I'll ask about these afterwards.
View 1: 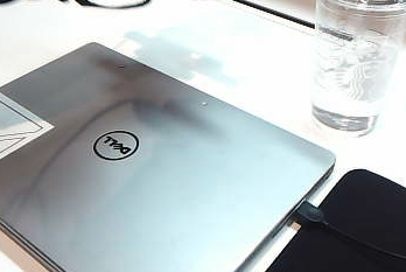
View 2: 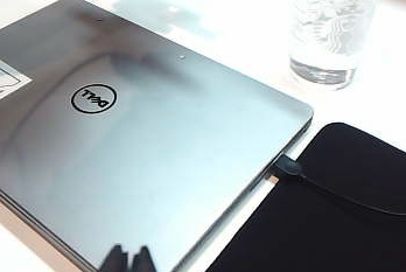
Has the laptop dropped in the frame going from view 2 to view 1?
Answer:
yes
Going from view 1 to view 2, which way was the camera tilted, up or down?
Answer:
down
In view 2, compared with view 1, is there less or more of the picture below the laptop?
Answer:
more
